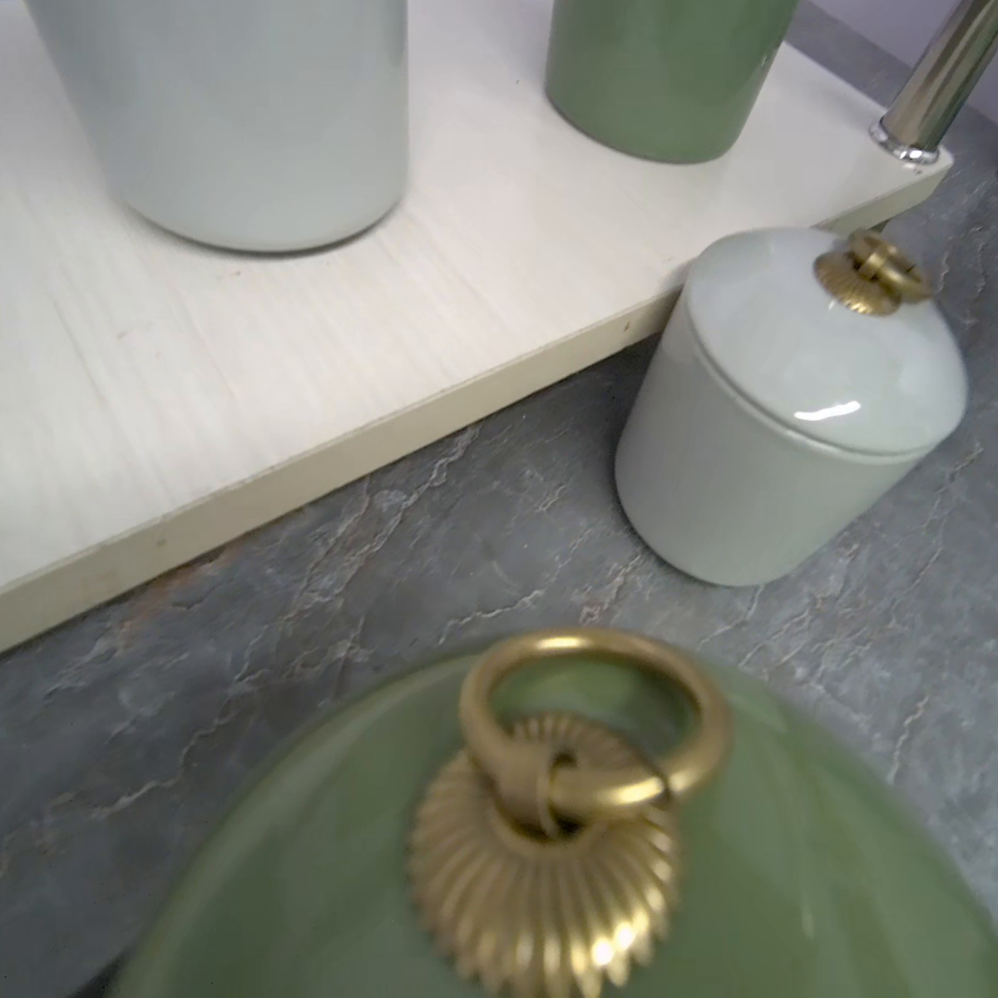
In which lateral direction, left or right, does the green canister at (x=654, y=67) sit relative to the gripper?
=> right
In which lateral direction, left or right, does the white tea canister at (x=804, y=389) sit relative to the gripper?
=> right
Would the hand remain short of the white tea canister at (x=804, y=389) following a 0.03 meters forward move along its axis? Return a boolean.
=> true
Guess how far the green canister at (x=654, y=67) is from the lens.
=> 0.176 meters
